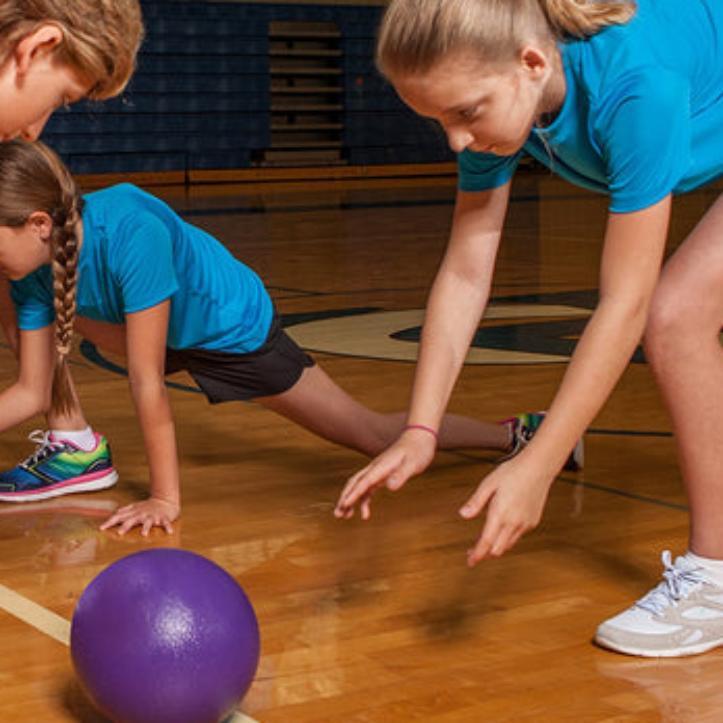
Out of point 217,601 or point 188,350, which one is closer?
point 217,601

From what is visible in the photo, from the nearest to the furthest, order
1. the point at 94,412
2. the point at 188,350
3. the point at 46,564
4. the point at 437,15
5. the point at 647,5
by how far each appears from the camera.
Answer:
the point at 437,15, the point at 647,5, the point at 46,564, the point at 188,350, the point at 94,412

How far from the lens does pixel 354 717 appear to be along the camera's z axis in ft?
8.00

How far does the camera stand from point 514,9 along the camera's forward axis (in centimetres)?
240

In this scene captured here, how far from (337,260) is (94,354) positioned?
3569 mm

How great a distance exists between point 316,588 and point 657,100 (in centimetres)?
113

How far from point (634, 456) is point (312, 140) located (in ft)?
48.7

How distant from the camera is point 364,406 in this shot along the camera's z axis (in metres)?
4.46

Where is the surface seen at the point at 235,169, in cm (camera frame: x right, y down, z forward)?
(-136, -208, 1810)

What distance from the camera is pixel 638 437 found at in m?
4.55

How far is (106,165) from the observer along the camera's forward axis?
678 inches

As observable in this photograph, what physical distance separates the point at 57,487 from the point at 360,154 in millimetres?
15576

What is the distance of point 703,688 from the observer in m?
2.60

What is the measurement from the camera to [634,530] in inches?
141

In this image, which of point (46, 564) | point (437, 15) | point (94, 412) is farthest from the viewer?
point (94, 412)

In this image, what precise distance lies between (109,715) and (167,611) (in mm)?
176

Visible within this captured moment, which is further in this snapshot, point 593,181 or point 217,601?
point 593,181

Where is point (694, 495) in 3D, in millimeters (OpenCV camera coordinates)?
(538, 217, 2821)

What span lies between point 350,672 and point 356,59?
16577 millimetres

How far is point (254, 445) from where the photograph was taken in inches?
176

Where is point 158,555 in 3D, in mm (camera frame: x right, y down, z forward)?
(-293, 281, 2425)

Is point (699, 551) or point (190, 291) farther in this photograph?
point (190, 291)

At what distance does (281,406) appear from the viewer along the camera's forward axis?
4.03 metres
